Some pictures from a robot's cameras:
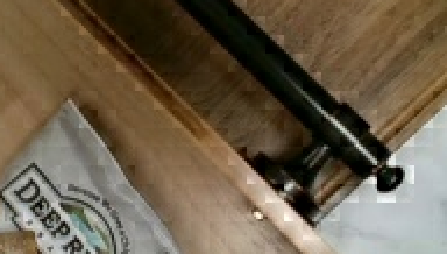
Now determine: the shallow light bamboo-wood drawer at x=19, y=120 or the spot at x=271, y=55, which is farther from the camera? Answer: The more distant is the shallow light bamboo-wood drawer at x=19, y=120.
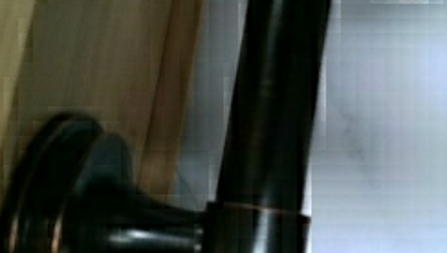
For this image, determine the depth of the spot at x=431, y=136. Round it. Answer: Somewhere near 21 cm.
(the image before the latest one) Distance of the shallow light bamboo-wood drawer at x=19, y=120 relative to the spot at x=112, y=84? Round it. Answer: I'd say 6 cm.
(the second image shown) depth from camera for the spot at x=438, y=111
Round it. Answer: Estimated at 21 cm.
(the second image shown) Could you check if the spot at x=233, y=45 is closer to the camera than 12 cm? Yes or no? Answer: no
